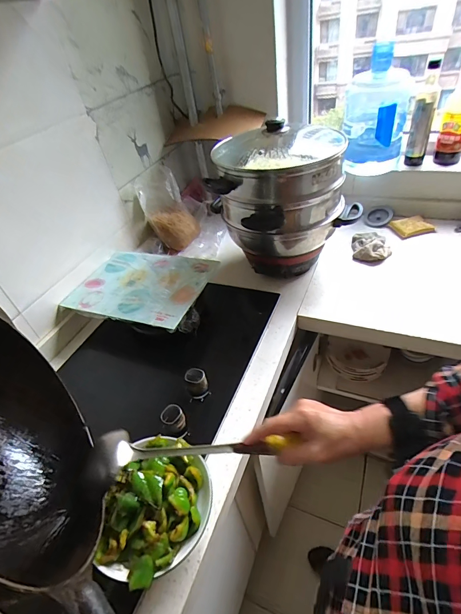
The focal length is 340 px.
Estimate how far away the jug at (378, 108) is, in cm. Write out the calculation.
Edge pixels: (392, 41), (360, 174)
Real size ≈ 39.1 cm
Apparent size = √((392 - 360)² + (174 - 41)²) = 137 px
Distance = focal length × real size / apparent size = 340 × 39.1 / 137 = 97.0 cm
